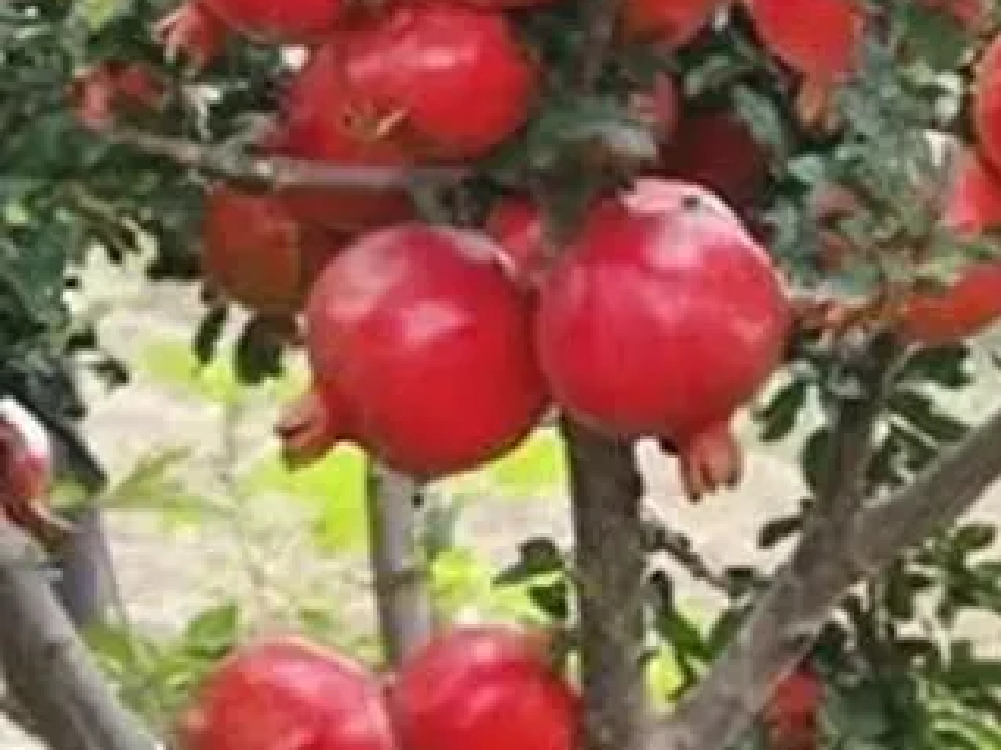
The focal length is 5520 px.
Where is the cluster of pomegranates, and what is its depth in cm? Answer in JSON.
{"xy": [384, 732], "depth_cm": 204.4}
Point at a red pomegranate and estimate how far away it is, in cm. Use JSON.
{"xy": [663, 324], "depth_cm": 178.6}
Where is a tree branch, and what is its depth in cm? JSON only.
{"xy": [864, 560], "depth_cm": 193.8}
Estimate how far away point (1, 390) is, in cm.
218.8
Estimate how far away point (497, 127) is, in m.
1.784
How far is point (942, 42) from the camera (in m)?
1.807
